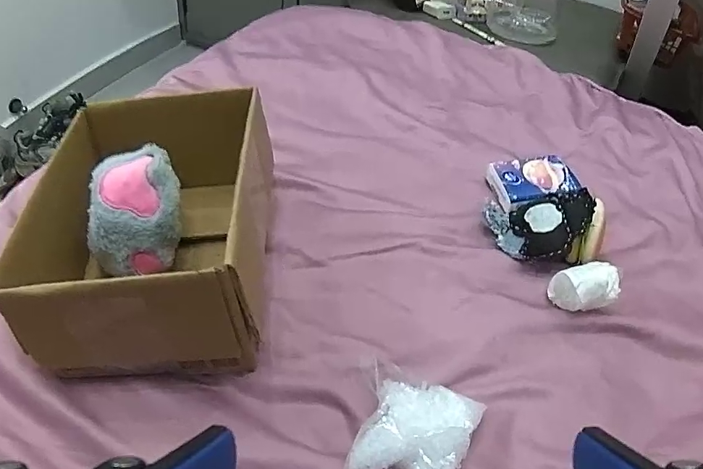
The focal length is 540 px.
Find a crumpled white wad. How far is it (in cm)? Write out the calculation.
Pixel: (586, 288)
Edge pixels: (578, 265), (590, 311)
Size in the image = sqrt((590 - 578)**2 + (311 - 265)**2) = 48 px
Actual size ~ 3.3 cm
Distance = focal length * actual size / size in the image = 540 * 3.3 / 48 = 37.1 cm
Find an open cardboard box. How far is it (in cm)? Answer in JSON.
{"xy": [210, 320], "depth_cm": 28.4}
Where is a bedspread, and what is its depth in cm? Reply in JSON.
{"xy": [413, 110], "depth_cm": 54.3}
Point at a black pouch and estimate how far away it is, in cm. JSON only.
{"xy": [546, 226], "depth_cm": 38.9}
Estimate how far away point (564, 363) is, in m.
0.351
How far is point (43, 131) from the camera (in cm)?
102.8
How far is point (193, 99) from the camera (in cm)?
37.9
